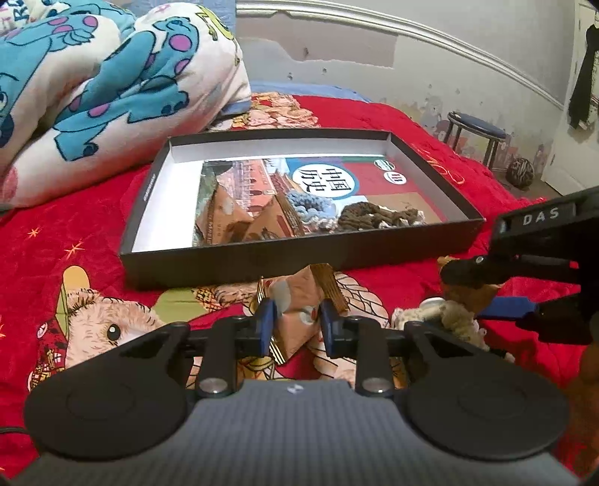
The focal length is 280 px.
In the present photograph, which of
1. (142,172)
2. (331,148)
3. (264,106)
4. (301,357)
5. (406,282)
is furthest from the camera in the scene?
(264,106)

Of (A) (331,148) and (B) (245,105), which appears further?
(B) (245,105)

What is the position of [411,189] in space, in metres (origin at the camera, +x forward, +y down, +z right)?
(0.322, -0.059, 0.143)

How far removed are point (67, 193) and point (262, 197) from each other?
284mm

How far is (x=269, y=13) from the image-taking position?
83.4cm

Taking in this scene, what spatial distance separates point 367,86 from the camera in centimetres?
113.1

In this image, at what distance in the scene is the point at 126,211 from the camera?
0.266 metres

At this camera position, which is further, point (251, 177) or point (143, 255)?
point (251, 177)

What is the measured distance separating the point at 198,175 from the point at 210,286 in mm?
168

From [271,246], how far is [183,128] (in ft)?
0.908

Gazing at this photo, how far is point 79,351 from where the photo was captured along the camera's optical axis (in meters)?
0.143

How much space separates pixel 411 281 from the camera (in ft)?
0.723

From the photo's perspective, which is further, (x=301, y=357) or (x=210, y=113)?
(x=210, y=113)

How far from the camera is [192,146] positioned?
33.9 centimetres

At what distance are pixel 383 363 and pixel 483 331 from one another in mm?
145

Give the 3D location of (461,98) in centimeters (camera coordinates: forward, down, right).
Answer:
(125.2, -80.5, 95.9)

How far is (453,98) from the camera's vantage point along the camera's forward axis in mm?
1249

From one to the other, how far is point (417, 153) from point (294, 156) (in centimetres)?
16.6

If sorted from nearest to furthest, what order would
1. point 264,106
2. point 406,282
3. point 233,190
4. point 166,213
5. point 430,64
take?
point 406,282, point 166,213, point 233,190, point 264,106, point 430,64

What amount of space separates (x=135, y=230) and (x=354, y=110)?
0.565 meters

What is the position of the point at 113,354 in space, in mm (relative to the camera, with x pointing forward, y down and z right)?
(64, 35, -54)

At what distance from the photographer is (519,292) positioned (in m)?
0.204

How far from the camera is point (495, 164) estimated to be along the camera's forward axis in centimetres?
165.6
